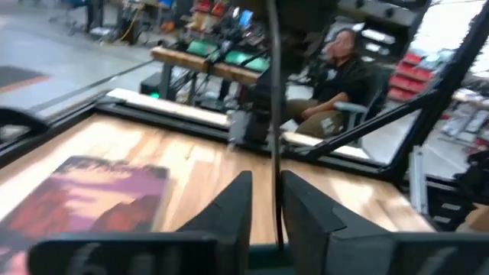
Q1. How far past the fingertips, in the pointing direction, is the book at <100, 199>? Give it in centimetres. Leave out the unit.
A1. 17.9

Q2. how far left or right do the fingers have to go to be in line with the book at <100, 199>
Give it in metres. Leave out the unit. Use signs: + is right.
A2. -0.202

